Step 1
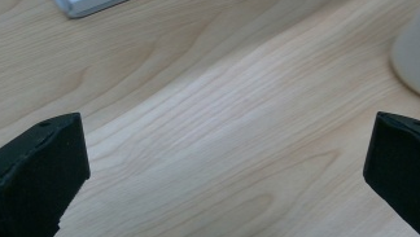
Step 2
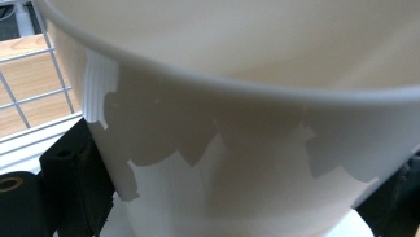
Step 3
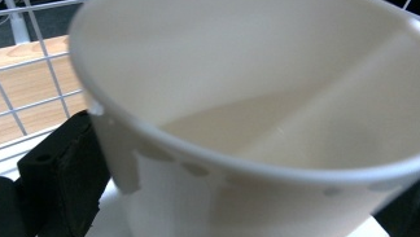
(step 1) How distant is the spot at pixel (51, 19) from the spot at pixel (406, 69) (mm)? Close to 260 mm.
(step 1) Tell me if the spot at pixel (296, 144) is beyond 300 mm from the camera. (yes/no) no
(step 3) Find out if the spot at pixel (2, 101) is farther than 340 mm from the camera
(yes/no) no
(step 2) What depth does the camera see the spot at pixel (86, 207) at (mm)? Approximately 73 mm.
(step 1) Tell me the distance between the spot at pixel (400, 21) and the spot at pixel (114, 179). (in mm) approx 253 mm
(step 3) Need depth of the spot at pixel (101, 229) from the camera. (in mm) The depth is 127 mm.
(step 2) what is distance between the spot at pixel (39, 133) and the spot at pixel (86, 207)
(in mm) It's about 112 mm.
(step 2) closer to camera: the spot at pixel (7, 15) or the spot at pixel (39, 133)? The spot at pixel (39, 133) is in front.
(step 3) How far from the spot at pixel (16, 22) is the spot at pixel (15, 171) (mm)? They're about 1725 mm apart.
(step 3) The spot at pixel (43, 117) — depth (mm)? About 194 mm from the camera.
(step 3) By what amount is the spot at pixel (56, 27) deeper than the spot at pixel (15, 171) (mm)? Roughly 1462 mm.
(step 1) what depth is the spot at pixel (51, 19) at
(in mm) 216 mm or so.
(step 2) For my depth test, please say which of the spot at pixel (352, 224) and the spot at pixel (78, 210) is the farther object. The spot at pixel (352, 224) is further away.
